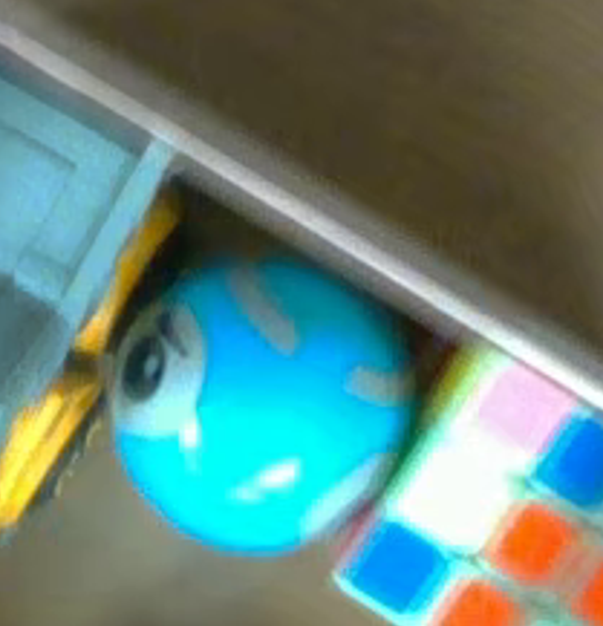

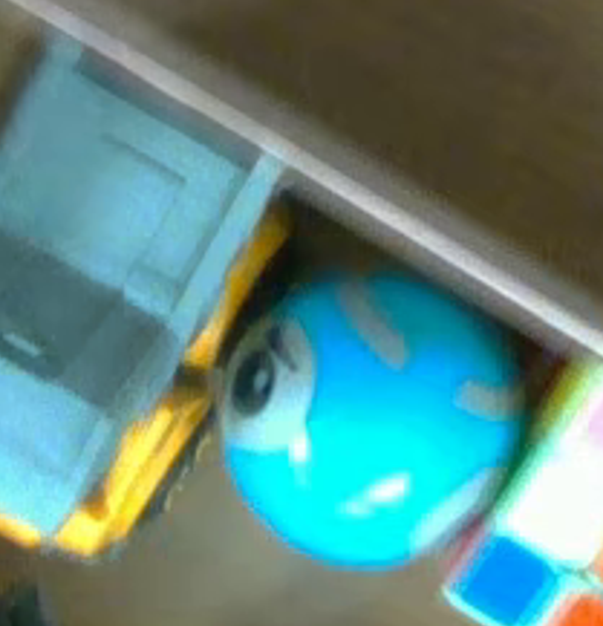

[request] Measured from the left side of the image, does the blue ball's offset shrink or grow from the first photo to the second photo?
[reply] grow
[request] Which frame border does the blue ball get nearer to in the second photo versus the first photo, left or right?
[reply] right
